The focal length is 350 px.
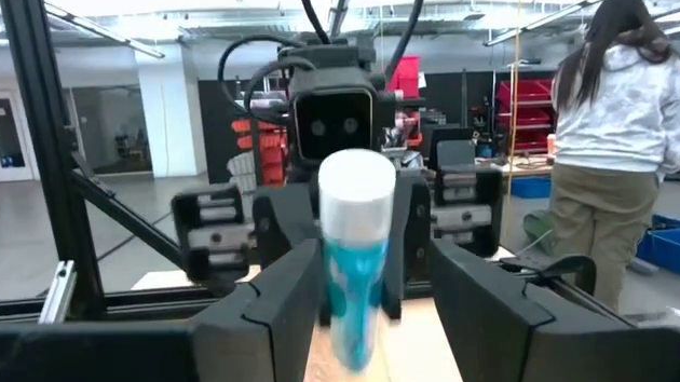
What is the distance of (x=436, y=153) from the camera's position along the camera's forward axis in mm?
2100

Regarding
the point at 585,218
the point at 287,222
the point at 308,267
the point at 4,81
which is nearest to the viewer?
the point at 308,267

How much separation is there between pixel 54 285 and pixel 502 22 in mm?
5586

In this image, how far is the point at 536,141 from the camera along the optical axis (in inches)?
156.87

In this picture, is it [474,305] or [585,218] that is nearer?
[474,305]

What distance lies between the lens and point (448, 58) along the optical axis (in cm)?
491.2

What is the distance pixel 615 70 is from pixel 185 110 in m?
4.957

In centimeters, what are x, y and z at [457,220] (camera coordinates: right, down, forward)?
(6.9, 1.7, 20.4)

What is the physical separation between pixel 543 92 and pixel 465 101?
925 mm

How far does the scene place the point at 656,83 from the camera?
131.9cm

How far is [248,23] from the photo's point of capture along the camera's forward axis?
4.680 metres

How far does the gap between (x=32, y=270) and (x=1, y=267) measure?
13.70 inches

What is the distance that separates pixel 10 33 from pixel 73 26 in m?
5.312

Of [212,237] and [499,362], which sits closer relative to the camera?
[499,362]

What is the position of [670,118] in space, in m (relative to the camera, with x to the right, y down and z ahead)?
(1.287, -0.284, 1.346)

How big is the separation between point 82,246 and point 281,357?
57.1cm

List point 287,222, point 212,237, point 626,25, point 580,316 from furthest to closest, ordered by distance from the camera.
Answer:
point 626,25 > point 212,237 > point 287,222 > point 580,316

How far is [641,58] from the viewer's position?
1332mm

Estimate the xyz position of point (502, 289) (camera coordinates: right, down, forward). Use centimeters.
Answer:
(3.3, 2.0, 7.1)

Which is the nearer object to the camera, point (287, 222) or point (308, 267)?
point (308, 267)

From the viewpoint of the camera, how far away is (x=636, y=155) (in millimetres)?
1371

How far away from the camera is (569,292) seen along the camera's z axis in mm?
525

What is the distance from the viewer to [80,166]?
478 mm
